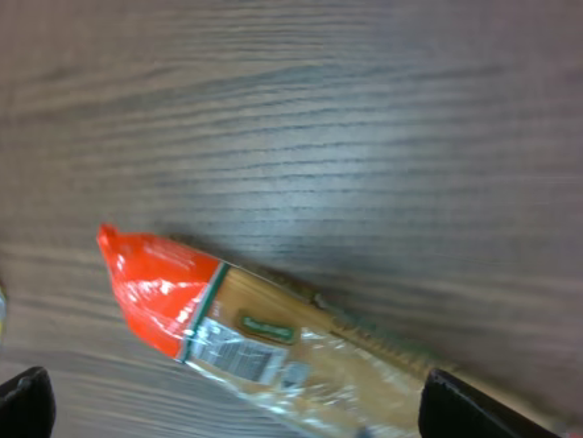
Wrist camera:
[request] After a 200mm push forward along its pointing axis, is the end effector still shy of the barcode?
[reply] nope
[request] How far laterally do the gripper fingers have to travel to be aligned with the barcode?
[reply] 6mm to the right
